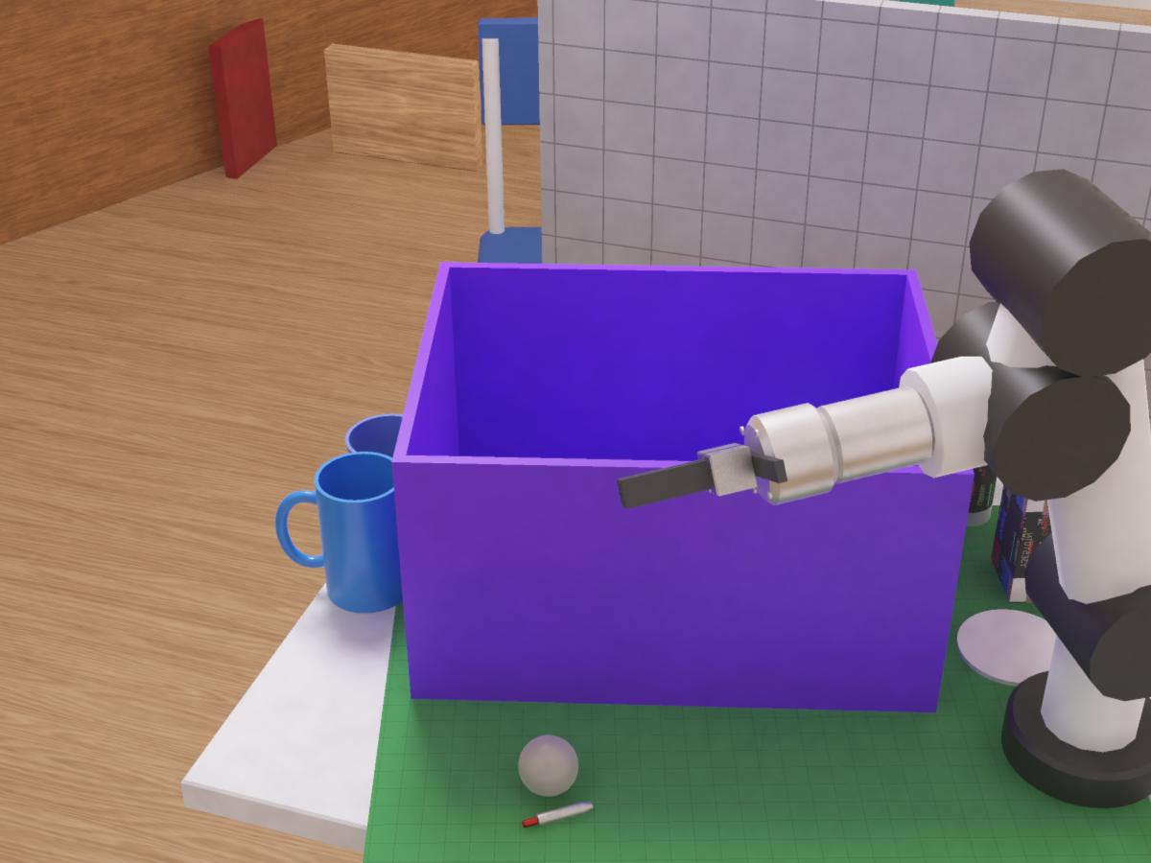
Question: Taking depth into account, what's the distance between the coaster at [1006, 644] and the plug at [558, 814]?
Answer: My estimate is 1.3 ft.

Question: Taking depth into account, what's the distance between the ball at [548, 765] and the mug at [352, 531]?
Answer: My estimate is 0.9 ft.

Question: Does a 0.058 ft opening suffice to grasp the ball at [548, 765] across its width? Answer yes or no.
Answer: No

